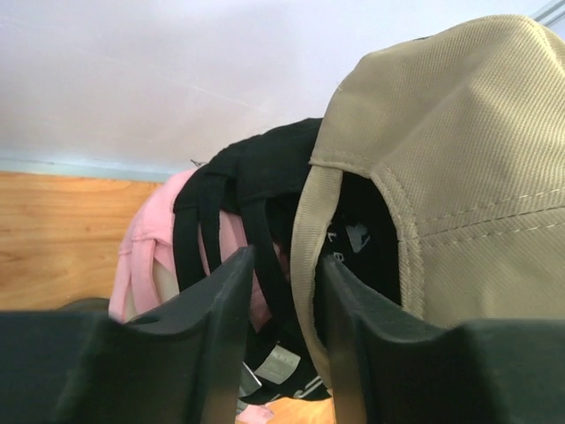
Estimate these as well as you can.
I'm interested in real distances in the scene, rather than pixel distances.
The distance separating the spot at (299,103) and the spot at (395,39) is roughly 201mm.
The spot at (425,178) appears at a camera distance of 130mm.
The segment joining the spot at (18,47) and the spot at (201,90) has a length of 231mm.
From the viewpoint of this photo, the spot at (516,90) is 112mm away.
The range from the camera to the spot at (395,39) is 592mm.
Weighing the spot at (18,47) against the spot at (201,90) for camera distance, the nearer is the spot at (18,47).
The distance between the lens and the spot at (372,317) is 78mm.
